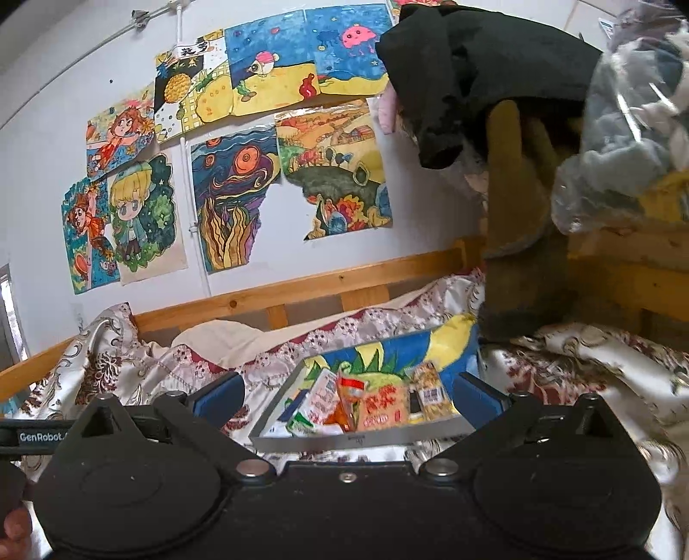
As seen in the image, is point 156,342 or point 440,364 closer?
point 440,364

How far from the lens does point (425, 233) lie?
839mm

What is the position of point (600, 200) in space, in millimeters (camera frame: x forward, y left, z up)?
(231, -243, 93)

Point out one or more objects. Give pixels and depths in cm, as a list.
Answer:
- tray (361, 439): 38.6 cm

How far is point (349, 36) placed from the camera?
0.726m

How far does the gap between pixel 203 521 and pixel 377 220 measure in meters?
0.834

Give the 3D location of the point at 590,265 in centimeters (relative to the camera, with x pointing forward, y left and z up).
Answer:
(38.6, -36.4, 4.9)

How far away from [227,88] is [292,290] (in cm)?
61.8

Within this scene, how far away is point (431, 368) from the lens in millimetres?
459

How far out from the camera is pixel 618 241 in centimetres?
33.3

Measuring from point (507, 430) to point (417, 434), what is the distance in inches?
13.05

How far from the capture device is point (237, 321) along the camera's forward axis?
31.20 inches

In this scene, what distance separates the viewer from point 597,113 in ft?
0.673

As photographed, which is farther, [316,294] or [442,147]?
[316,294]

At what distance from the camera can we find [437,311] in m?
0.670

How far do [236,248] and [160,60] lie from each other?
2.370 ft

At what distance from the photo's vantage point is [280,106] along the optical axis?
758mm

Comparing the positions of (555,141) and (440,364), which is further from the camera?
(440,364)
